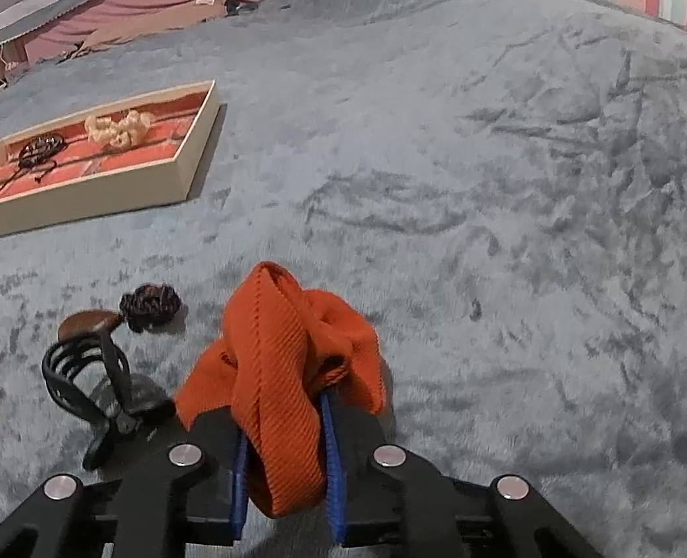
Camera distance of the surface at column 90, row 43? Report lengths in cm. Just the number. 126.6
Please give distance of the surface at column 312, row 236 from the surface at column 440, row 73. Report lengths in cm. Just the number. 28.8
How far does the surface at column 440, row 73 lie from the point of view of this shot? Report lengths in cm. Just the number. 39.5
